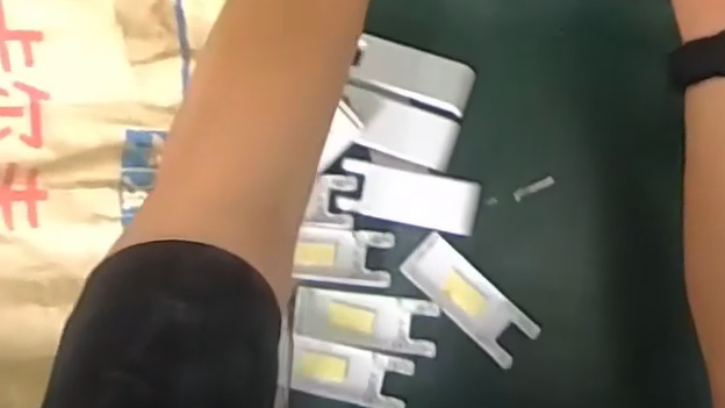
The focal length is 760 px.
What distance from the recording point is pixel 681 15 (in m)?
0.425

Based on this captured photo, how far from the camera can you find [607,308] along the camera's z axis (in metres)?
0.645

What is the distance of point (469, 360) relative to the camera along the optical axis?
56.9cm

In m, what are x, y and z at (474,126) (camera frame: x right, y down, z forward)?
(0.101, -0.070, 0.678)

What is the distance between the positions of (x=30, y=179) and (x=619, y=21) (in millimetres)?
483

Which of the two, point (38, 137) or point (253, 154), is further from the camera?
point (38, 137)

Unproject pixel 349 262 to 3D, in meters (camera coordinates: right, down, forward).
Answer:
(-0.010, 0.044, 0.570)

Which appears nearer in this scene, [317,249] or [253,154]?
[253,154]

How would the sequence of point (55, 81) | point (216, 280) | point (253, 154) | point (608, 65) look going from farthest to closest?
point (608, 65) → point (55, 81) → point (253, 154) → point (216, 280)

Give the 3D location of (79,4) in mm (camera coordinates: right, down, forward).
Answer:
(-183, -129, 505)

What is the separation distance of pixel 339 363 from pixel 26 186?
25.8 centimetres

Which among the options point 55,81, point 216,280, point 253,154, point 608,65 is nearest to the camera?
point 216,280

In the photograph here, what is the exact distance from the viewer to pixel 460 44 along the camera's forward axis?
0.664 m

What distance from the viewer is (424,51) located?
59.3cm

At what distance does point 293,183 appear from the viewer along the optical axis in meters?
0.340

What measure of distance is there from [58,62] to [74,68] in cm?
1.1

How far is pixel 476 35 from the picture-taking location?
662mm

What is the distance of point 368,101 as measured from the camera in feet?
1.846

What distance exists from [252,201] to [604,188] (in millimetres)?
426

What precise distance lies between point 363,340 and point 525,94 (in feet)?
0.881

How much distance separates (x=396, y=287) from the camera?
567 millimetres

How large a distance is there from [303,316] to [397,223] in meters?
0.100

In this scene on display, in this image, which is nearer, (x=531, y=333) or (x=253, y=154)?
(x=253, y=154)
